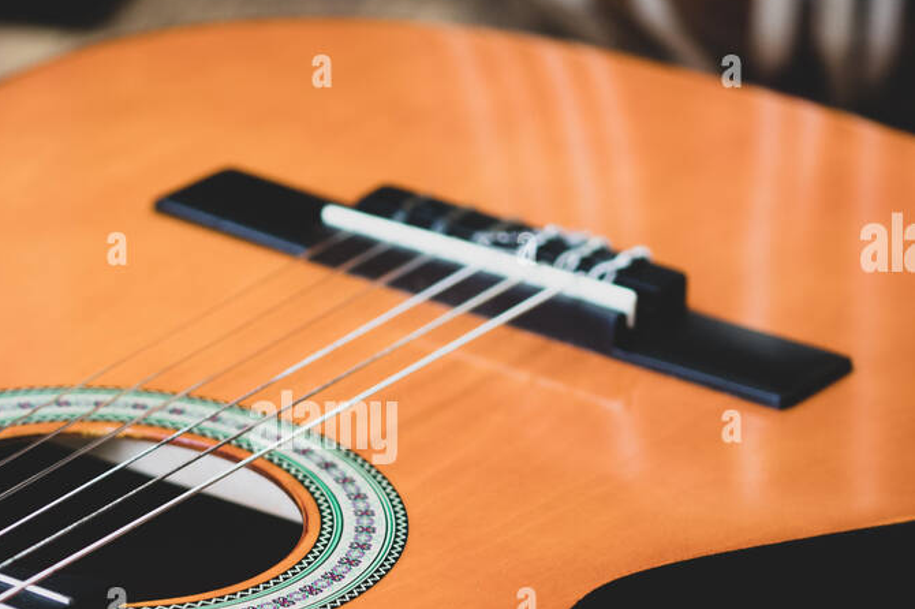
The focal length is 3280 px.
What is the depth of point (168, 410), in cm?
71.6
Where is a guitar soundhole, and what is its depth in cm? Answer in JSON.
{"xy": [101, 505], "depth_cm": 67.9}
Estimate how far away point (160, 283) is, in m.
0.775
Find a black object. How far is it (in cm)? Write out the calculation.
Location: (555, 317)
Edge pixels: (161, 198), (833, 380)
Span in the image = sqrt((833 - 161)**2 + (380 - 198)**2) = 696 px
Physical span ~ 16.1 cm
Distance from the camera = focal length * physical span / span in the image = 3280 * 16.1 / 696 = 75.9 cm
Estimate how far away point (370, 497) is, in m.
0.690
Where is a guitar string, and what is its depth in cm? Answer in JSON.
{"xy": [236, 466], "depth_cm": 68.9}
